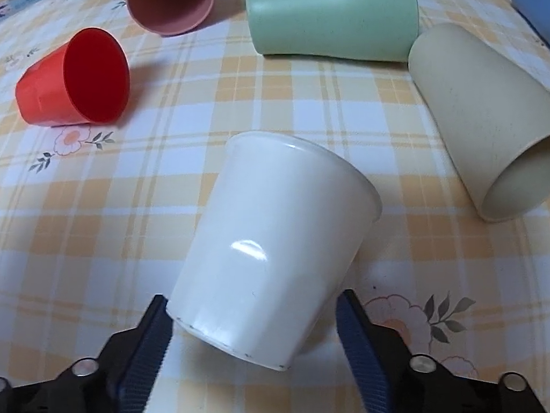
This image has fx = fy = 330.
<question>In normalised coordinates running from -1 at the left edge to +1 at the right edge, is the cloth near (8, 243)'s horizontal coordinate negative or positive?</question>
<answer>negative</answer>
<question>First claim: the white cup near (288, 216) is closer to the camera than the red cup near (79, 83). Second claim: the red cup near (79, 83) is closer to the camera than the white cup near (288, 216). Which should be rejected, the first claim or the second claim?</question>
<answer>the second claim</answer>
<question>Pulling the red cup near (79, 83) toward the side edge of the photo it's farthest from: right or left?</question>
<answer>right</answer>
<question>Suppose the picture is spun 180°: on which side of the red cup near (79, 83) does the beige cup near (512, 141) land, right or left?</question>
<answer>left</answer>
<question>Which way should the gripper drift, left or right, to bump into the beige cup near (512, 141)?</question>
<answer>right</answer>
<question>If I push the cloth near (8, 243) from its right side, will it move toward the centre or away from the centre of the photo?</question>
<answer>away from the centre</answer>
